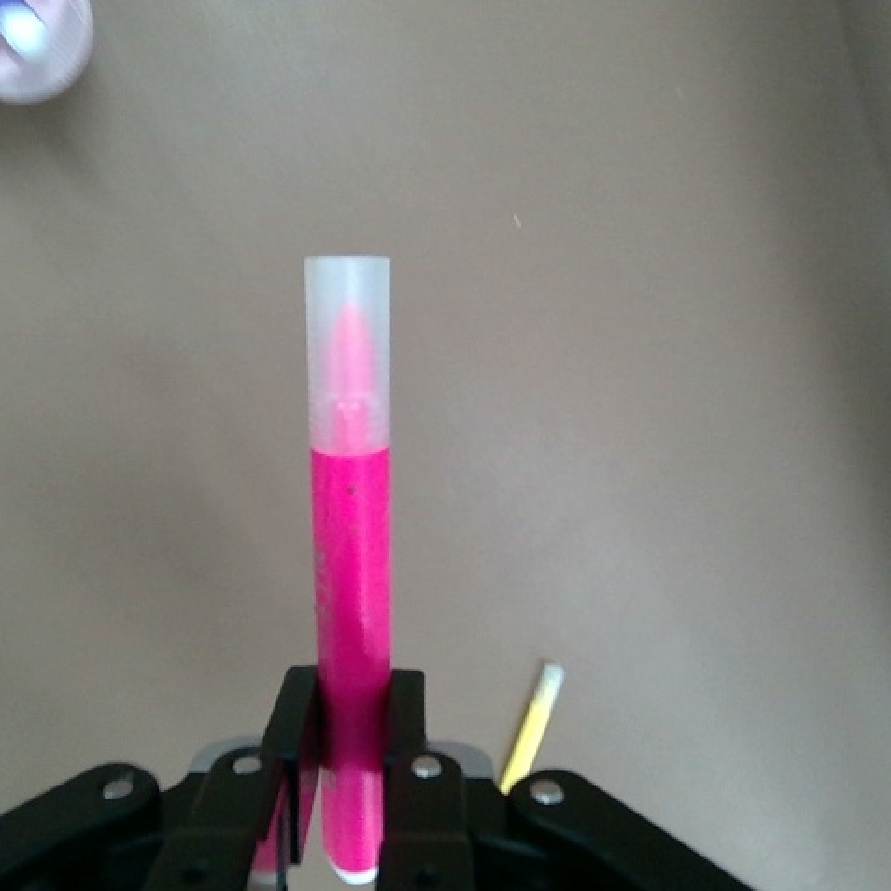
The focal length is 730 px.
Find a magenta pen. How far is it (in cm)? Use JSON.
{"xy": [346, 284], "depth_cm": 12.3}
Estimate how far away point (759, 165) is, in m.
0.482
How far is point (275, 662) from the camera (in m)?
0.510
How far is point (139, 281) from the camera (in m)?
0.407
